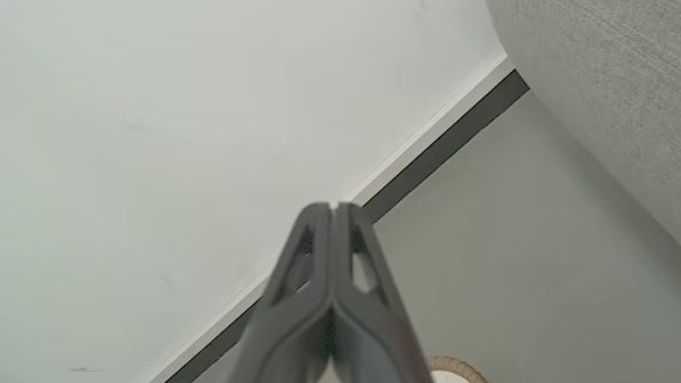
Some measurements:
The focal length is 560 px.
When the spot at pixel 208,140 and the spot at pixel 645,200 are compared by camera distance, the farther is the spot at pixel 208,140.
The spot at pixel 181,138 appears at a camera distance of 74cm.
The spot at pixel 472,266 is at a depth of 70cm.
The depth of the spot at pixel 563,213 is 64cm.
In the real scene, the spot at pixel 226,296 and the spot at pixel 208,140 are separated by 30cm, point to point.
Comparing the spot at pixel 226,296 and the spot at pixel 81,46, the more distant object is the spot at pixel 226,296.
